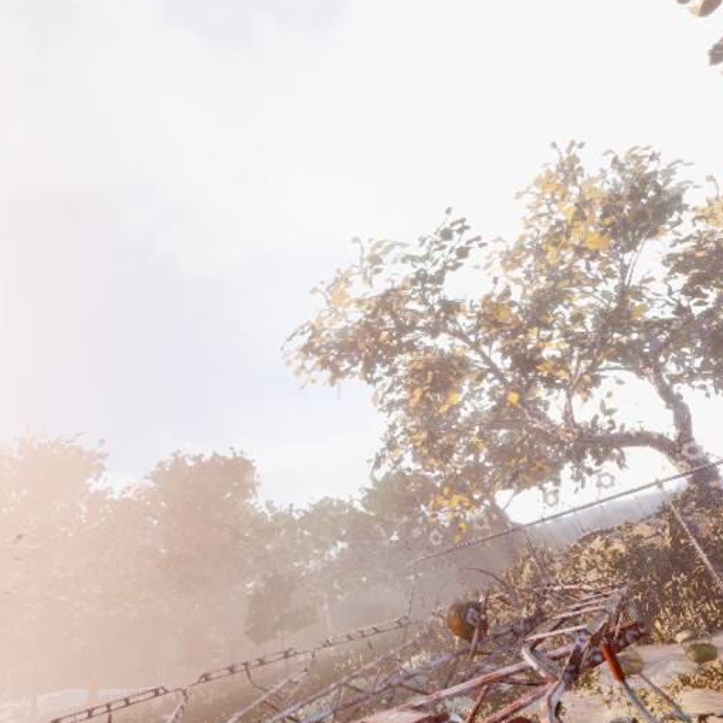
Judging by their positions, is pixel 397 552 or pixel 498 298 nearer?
pixel 498 298

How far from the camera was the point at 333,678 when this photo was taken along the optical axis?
91.3 ft

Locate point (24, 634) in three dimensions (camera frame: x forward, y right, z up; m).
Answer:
(71.19, -56.04, -45.45)

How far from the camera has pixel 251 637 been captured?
1646 inches

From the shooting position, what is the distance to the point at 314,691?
24179 millimetres

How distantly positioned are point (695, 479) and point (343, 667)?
26.6 meters

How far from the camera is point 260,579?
197 feet

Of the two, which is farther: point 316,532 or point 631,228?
point 316,532

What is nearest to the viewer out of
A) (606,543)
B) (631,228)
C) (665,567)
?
(665,567)

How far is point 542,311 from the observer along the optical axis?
1399 inches

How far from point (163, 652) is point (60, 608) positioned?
56.2ft

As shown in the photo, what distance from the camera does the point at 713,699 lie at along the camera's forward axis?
44.2 ft

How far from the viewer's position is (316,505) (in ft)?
229

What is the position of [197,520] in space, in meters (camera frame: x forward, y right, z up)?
(57.98, -21.64, -21.04)

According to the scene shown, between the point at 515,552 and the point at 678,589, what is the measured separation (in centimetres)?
3493

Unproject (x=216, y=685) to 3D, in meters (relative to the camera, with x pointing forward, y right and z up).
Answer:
(45.51, -15.10, -33.50)

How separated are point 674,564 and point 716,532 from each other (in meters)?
4.06

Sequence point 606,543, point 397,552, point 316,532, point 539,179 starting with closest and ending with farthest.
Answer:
point 606,543 < point 539,179 < point 397,552 < point 316,532

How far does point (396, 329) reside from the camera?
32.6 meters

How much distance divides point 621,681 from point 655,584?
88.5 feet

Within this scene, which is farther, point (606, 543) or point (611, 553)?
point (606, 543)

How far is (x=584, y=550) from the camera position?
102ft

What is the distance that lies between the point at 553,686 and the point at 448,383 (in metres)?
31.5
